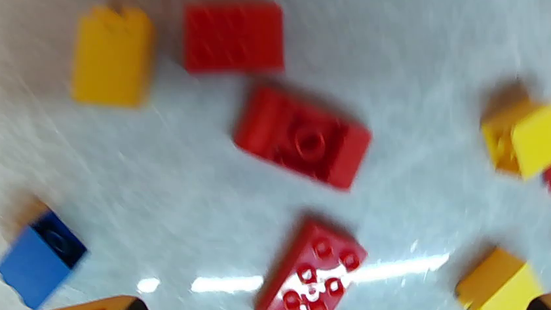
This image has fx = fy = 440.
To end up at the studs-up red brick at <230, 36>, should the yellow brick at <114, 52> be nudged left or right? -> right
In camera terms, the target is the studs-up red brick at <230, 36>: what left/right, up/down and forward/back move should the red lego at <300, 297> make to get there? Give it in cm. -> 3.0cm to the left, then 12.7cm up, then 1.2cm back
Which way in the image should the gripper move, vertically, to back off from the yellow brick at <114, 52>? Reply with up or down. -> down
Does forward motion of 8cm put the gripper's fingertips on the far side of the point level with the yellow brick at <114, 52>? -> no
